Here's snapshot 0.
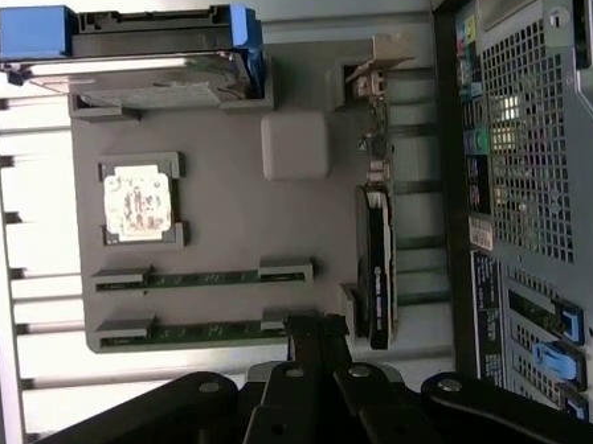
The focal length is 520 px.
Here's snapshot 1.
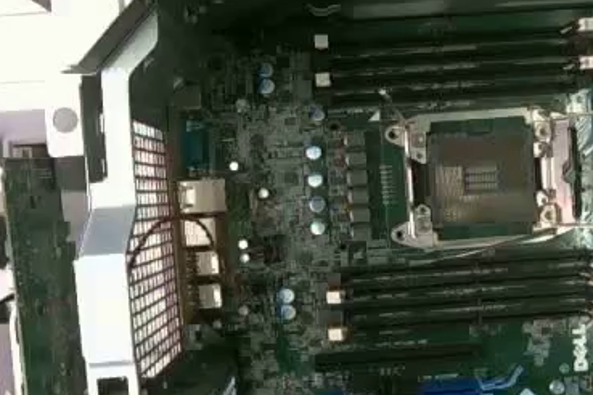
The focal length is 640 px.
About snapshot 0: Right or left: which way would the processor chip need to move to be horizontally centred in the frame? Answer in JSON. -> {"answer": "right"}
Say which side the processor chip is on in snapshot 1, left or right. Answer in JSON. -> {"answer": "right"}
